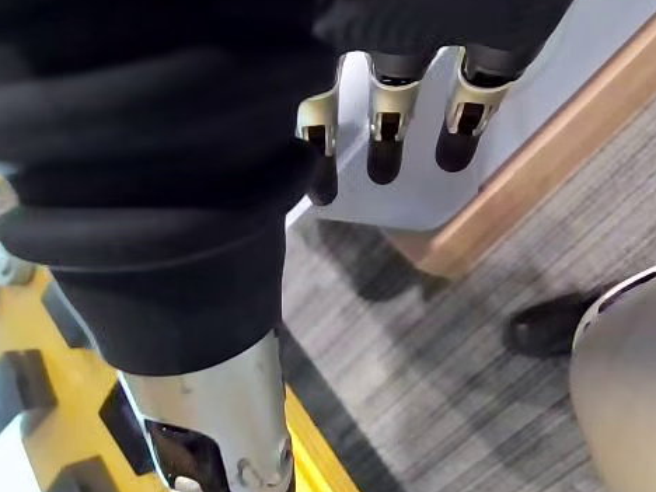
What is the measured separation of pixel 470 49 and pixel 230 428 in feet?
0.32

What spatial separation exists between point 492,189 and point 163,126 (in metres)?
0.43

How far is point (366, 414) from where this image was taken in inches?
25.40

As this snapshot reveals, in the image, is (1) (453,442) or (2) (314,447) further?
(1) (453,442)

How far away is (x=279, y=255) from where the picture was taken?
0.208ft

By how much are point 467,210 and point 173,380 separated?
1.372 ft

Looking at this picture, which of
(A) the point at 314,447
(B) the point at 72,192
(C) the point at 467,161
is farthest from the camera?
(A) the point at 314,447

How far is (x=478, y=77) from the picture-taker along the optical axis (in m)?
0.12

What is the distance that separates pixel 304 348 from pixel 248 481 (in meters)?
0.66

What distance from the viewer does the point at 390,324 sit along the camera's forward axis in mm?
640

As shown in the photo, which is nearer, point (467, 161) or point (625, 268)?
point (467, 161)

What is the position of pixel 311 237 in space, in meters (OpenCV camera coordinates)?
(-0.026, -0.013, 0.724)

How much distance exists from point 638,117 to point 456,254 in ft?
0.91

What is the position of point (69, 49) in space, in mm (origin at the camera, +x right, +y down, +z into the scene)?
(-24, -18, 40)

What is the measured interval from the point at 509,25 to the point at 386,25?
0.068 feet

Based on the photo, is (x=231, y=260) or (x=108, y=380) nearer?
(x=231, y=260)

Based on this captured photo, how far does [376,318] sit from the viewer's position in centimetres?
65.3

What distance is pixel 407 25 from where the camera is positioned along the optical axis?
0.211 ft

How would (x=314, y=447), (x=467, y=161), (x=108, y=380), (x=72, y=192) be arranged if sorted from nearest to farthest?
(x=72, y=192) < (x=467, y=161) < (x=314, y=447) < (x=108, y=380)

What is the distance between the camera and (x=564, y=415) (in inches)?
20.50

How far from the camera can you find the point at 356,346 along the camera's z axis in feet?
2.18

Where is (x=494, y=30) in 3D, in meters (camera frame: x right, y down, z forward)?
(0.026, -0.033, 0.069)

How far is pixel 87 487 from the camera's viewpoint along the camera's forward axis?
558 mm
